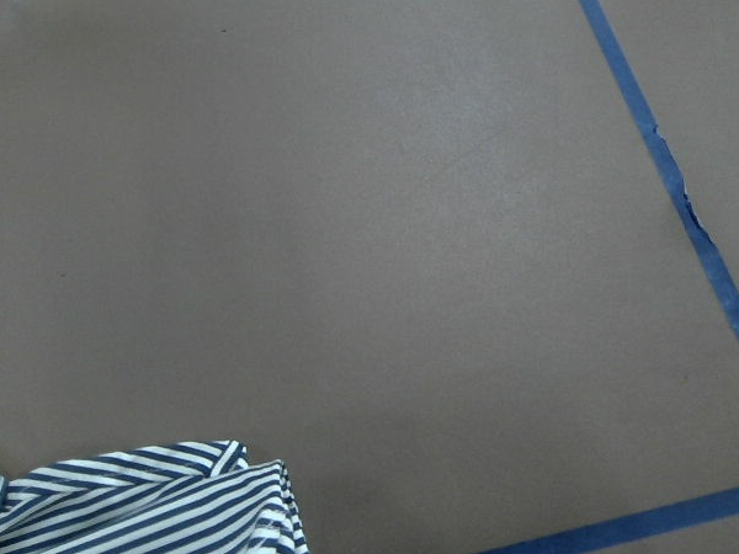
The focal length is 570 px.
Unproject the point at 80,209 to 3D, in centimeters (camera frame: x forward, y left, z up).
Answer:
(32.9, 16.6, 3.9)

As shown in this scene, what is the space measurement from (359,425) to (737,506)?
0.164 meters

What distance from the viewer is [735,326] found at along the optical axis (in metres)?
0.260

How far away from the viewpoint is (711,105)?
29.7cm

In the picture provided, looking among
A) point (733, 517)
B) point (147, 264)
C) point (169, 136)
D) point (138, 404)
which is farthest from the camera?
point (169, 136)

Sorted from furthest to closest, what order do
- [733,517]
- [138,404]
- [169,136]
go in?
[169,136], [138,404], [733,517]

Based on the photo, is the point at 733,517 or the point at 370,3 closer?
the point at 733,517

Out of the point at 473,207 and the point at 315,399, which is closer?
the point at 315,399

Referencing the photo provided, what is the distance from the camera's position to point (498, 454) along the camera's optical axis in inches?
10.11

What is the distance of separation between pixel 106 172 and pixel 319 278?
5.81 inches

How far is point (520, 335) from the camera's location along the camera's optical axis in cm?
27.2

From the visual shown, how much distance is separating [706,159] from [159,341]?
296mm

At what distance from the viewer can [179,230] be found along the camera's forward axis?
316mm

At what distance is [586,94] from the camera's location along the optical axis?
30.9cm

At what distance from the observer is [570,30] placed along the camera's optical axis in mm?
324

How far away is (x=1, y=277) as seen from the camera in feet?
1.057

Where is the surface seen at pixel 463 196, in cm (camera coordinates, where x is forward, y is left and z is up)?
(30.0, -5.0, 4.3)

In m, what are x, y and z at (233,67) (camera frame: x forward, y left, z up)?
(0.348, 0.083, 0.129)

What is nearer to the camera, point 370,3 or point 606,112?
point 606,112

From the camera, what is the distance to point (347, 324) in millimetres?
286

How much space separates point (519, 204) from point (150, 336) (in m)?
0.204

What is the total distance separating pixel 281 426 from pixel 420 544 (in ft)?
0.271

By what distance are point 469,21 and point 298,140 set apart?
4.92 inches
